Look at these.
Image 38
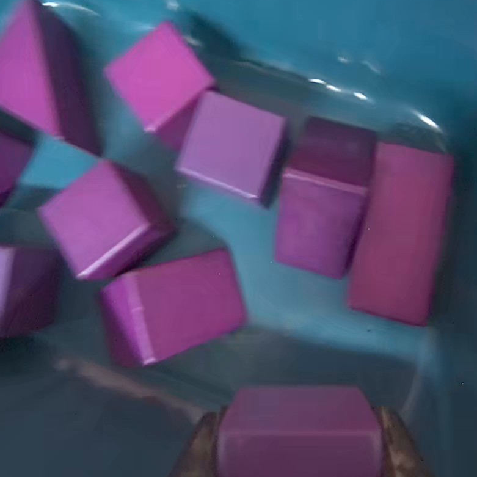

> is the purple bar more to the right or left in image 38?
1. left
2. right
2
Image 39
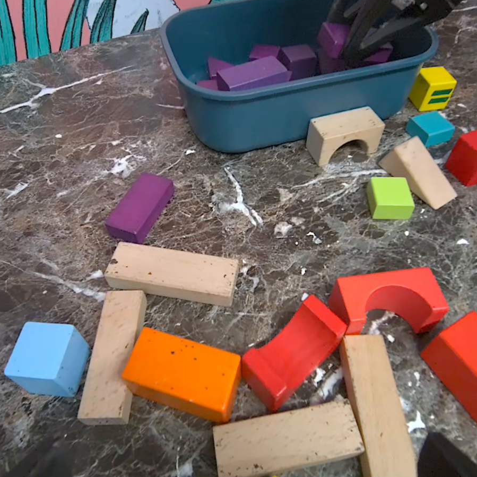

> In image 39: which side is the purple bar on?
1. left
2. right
1
